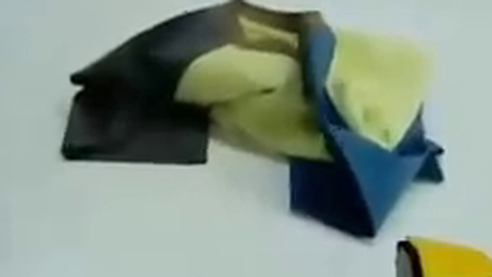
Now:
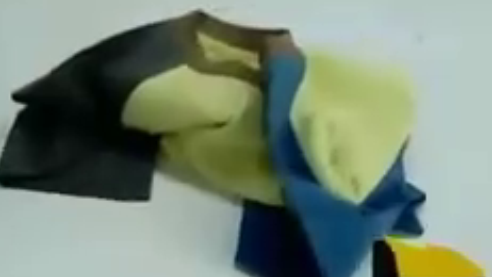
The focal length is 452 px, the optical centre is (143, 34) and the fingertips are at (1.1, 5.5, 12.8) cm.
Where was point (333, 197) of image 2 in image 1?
[371, 143]
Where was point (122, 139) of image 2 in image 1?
[175, 112]
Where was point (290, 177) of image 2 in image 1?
[335, 129]
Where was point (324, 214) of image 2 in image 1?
[365, 157]
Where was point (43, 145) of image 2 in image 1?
[103, 122]
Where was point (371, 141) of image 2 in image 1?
[395, 102]
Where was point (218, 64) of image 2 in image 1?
[260, 43]
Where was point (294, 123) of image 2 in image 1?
[329, 90]
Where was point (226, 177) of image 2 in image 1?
[275, 138]
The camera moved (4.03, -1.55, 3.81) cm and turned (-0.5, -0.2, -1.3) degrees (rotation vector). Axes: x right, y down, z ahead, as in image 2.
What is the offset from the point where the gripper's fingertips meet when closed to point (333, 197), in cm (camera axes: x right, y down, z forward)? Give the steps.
Same point in image 1: (371, 143)
Lens distortion: significant, but it mostly cancels in the depth
Corrected for the turn = (371, 143) rotated by (0.5, 0.2, 1.3) degrees = (370, 144)
Shift in y = 144 − 197 = -53 px
Pixels from centre = 144 − 34 = 110 px
Depth = (focal length × move down − pixels from centre × move ahead) ÷ shift = (452 × (-1.55) − 110 × 3.81) ÷ (-53) = (-700.6 − 419.1) ÷ (-53) = -1119.7 ÷ (-53) = 21.1 cm
Right of the camera ≈ 9.9 cm
Down from the camera ≈ 8.5 cm
From the fingertips = (right, down, depth) − fingertips = (9.9, 8.5, 21.1) − (1.1, 5.5, 12.8) = (8.8, 3.0, 8.3) cm
If I closed now, would that point be between the fingertips? no
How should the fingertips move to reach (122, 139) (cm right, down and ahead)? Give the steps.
Same point in image 1: (175, 112)
Lens distortion: small
Corrected for the turn = (175, 112) rotated by (0.5, 0.2, 1.3) degrees = (175, 109)
Shift in x = 175 − 122 = 53 px
Pixels from centre = 175 − 143 = 32 px
Depth = (focal length × move right − pixels from centre × move ahead) ÷ shift = (452 × 4.03 − 32 × 3.81) ÷ 53 = (1821.56 − 121.92) ÷ 53 = 1699.64 ÷ 53 = 32.1 cm
Right of the camera ≈ -1.6 cm
Down from the camera ≈ 7.6 cm
From the fingertips = (right, down, depth) − fingertips = (-1.6, 7.6, 32.1) − (1.1, 5.5, 12.8) = (-2.7, 2.1, 19.3) cm
If I closed now, would that point be between the fingertips? no
